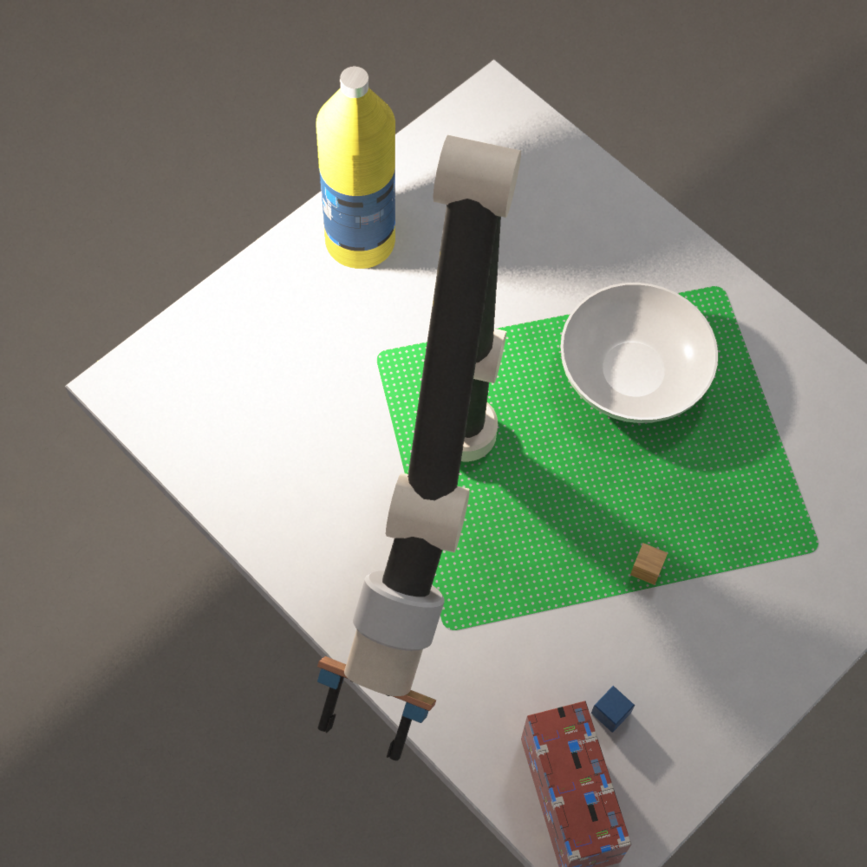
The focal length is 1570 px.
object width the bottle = 9 centimeters
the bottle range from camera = 176 centimeters
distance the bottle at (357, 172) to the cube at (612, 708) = 65 centimeters
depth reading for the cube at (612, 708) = 167 centimeters
